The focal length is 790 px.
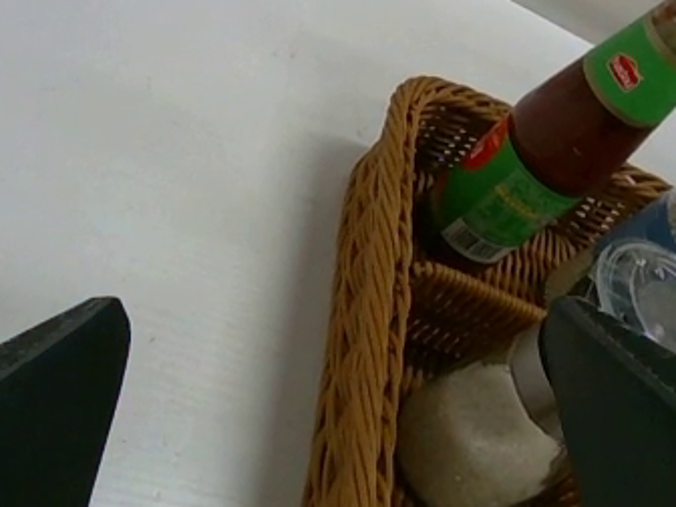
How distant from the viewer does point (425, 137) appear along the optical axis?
409 millimetres

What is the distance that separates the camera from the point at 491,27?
0.566 metres

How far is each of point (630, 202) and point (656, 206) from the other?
0.252 ft

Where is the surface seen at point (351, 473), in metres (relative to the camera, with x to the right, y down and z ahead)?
(0.005, 0.075, 0.268)

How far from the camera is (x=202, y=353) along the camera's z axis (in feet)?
1.059

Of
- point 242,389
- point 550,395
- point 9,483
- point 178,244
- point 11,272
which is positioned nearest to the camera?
point 9,483

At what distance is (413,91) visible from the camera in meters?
0.378

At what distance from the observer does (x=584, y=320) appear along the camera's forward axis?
126mm

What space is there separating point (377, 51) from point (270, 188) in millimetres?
148

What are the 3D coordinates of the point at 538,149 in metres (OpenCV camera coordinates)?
(0.086, -0.044, 0.332)

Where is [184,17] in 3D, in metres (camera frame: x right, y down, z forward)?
(-0.083, -0.127, 0.419)

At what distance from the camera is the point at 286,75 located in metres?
0.434

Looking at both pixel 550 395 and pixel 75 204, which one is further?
pixel 75 204

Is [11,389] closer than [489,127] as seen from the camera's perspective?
Yes

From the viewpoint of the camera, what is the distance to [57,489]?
11.8 centimetres

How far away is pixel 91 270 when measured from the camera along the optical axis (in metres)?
0.318

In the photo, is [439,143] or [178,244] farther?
[439,143]

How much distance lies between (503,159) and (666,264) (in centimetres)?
10.4

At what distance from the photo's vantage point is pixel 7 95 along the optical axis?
342 millimetres

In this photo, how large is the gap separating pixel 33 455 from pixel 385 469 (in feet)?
0.568

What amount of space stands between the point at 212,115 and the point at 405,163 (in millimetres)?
105

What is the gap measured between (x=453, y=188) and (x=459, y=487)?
143 mm

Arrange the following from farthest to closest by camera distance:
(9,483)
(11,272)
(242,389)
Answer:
(242,389) → (11,272) → (9,483)
